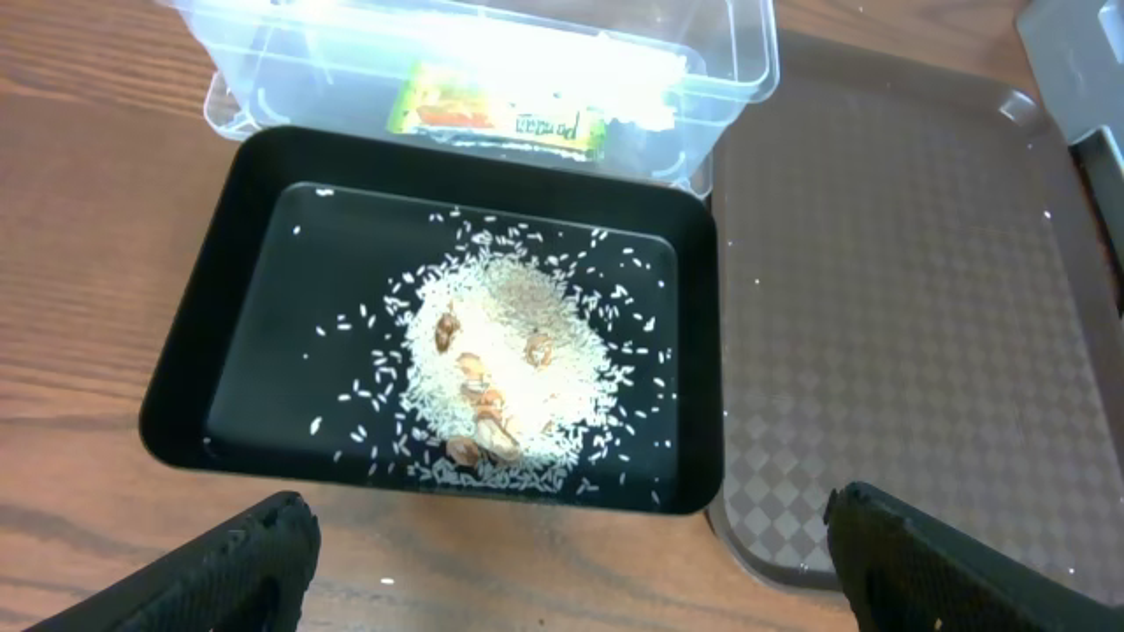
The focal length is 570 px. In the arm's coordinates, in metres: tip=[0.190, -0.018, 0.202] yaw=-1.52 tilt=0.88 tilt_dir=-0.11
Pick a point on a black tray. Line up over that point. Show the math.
Black tray: pixel (252, 376)
Spot straight below the gripper: (484, 546)
Error right in the image ≈ -0.126 m
Error up in the image ≈ 0.082 m
Image right, in the arm's axes = (cos(yaw), sin(yaw)) = (cos(-1.52), sin(-1.52)) = (0.051, -0.999)
Image up, in the arm's axes = (-sin(yaw), cos(yaw)) = (0.999, 0.051)
Move = error right × image right + error up × image up = -0.126 × (0.051, -0.999) + 0.082 × (0.999, 0.051) = (0.075, 0.130) m
New position = tip + move = (0.190, -0.018) + (0.075, 0.130) = (0.265, 0.112) m
Distance to move = √(0.075² + 0.130²) = 0.150 m
Lined up before the move (within 0.02 m)? 0.150 ≥ 0.02, so no
